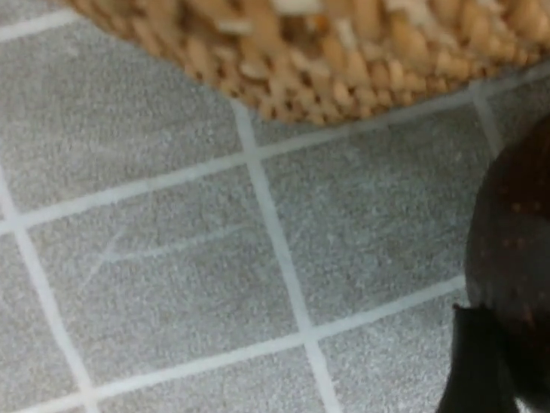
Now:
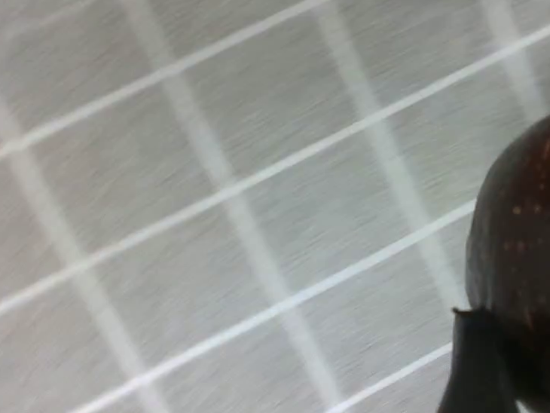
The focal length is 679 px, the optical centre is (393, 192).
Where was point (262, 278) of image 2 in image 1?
out of view
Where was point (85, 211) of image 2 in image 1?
out of view
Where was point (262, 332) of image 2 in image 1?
out of view
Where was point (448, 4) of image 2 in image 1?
out of view
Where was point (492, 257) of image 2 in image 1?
on the gripper
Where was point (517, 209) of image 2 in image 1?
on the gripper
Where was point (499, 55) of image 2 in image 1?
out of view
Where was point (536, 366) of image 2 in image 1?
on the gripper
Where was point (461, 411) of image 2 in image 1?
on the gripper
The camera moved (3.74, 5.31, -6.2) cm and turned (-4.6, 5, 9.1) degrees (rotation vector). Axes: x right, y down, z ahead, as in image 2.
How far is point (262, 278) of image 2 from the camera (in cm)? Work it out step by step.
Same point in image 1: out of view, so can't triangulate
Depth by eye ≈ 20.5 cm
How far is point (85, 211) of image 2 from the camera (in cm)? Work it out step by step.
Same point in image 1: out of view, so can't triangulate
Depth by eye ≈ 19.6 cm
